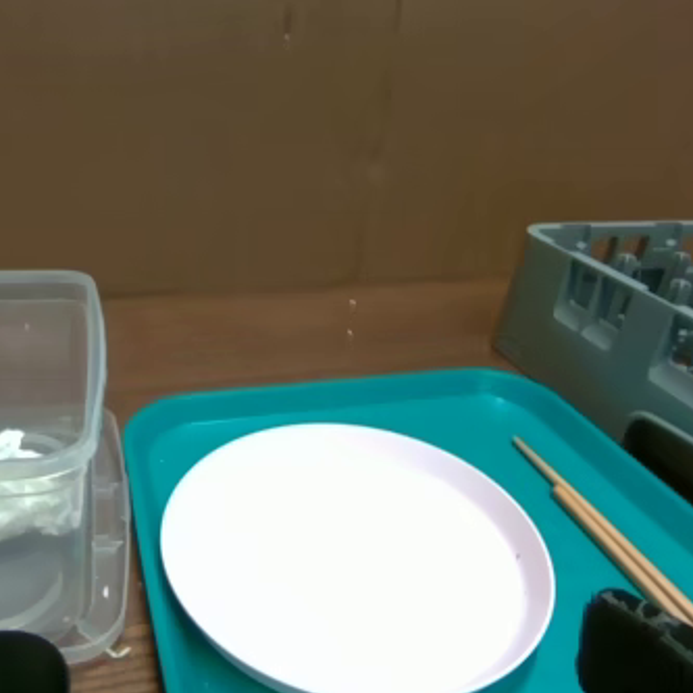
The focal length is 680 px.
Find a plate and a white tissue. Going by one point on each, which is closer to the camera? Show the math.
Plate: at (356, 565), depth ≈ 33.3 cm
White tissue: at (23, 506), depth ≈ 24.0 cm
Depths: 24.0 < 33.3
Closer: white tissue
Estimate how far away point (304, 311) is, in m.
0.621
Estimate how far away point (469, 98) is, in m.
0.620
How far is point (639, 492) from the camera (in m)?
0.401
